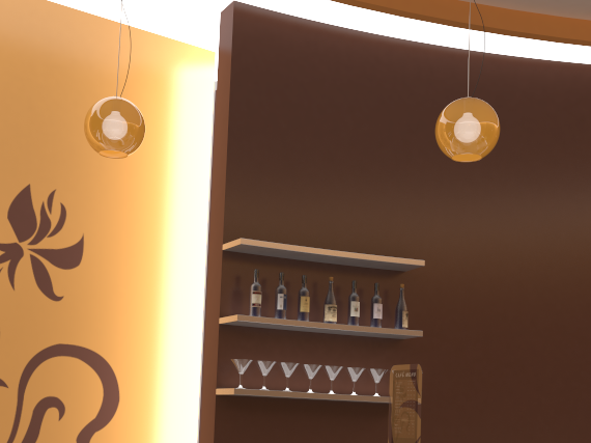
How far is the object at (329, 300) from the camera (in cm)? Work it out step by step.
Endpoints: (330, 277), (330, 323)
True size ≈ 28.6 cm
Size in pixels = 323 - 277 = 46 px
Focal length ≈ 920 px
Depth = focal length × true size / size in pixels = 920 × 28.6 / 46 = 572.0 cm
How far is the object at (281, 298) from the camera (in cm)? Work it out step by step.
Endpoints: (282, 272), (280, 319)
True size ≈ 28.2 cm
Size in pixels = √((282 - 280)² + (319 - 272)²) = 47 px
Depth = focal length × true size / size in pixels = 920 × 28.2 / 47 = 552.0 cm
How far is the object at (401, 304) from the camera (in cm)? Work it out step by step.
Endpoints: (401, 284), (401, 329)
True size ≈ 28.7 cm
Size in pixels = 329 - 284 = 45 px
Depth = focal length × true size / size in pixels = 920 × 28.7 / 45 = 586.8 cm
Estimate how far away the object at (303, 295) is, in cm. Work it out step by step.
Endpoints: (305, 276), (302, 320)
True size ≈ 27.4 cm
Size in pixels = √((305 - 302)² + (320 - 276)²) = 44 px
Depth = focal length × true size / size in pixels = 920 × 27.4 / 44 = 572.9 cm
